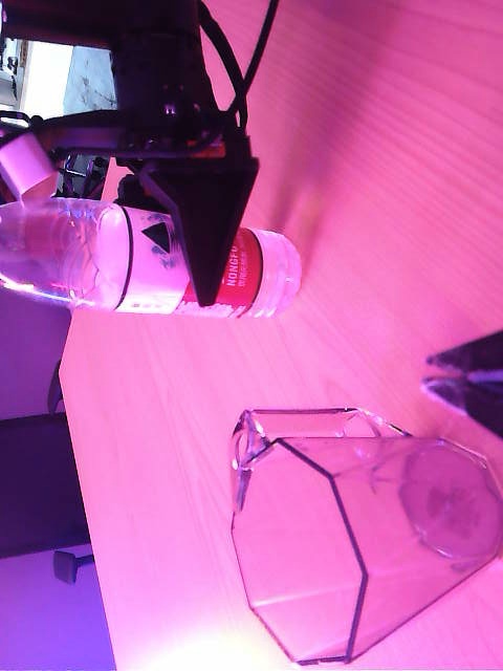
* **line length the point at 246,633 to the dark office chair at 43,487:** 146.0 cm
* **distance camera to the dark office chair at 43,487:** 162.5 cm
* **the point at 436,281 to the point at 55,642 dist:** 186.7 cm
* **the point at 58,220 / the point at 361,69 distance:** 20.6 cm
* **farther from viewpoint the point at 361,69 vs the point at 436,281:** the point at 361,69
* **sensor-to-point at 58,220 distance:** 24.7 cm
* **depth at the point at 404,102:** 27.1 cm
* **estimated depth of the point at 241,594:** 39.2 cm
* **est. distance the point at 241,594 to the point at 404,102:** 37.9 cm
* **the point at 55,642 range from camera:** 157.9 cm
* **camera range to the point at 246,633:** 38.3 cm
